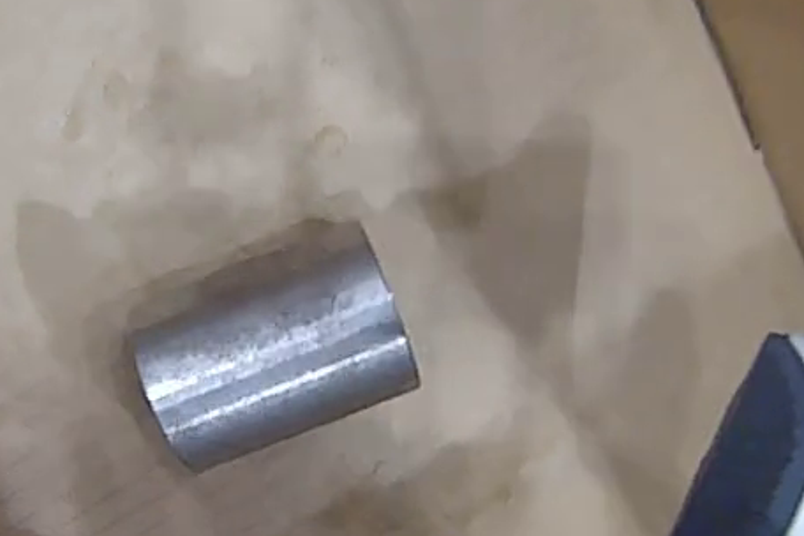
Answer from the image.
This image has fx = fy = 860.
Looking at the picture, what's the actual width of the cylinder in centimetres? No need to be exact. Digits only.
3
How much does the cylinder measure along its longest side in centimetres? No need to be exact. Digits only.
5
